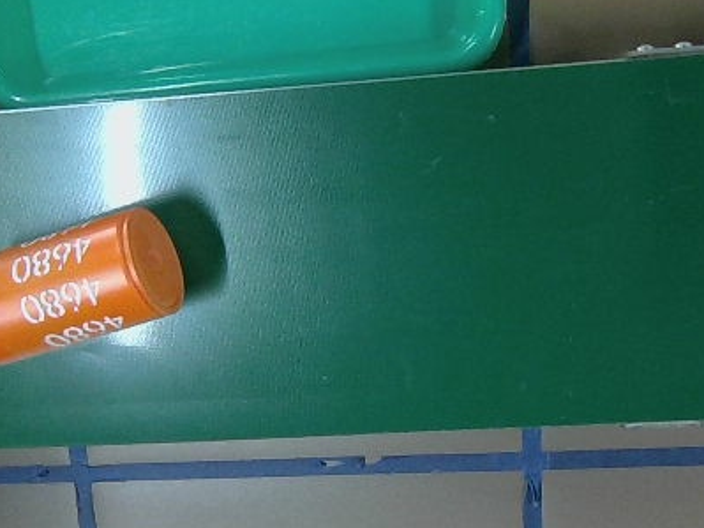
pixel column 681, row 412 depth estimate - 0.333 m.
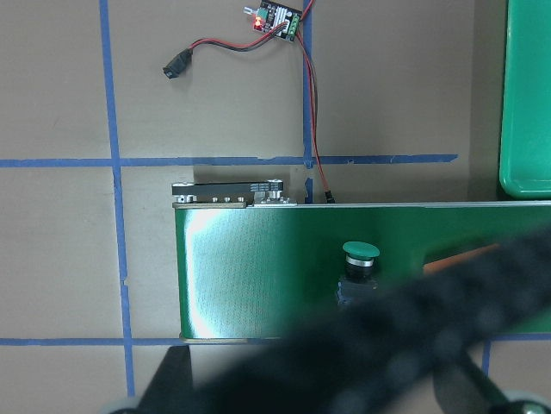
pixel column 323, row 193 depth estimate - 0.502 m.
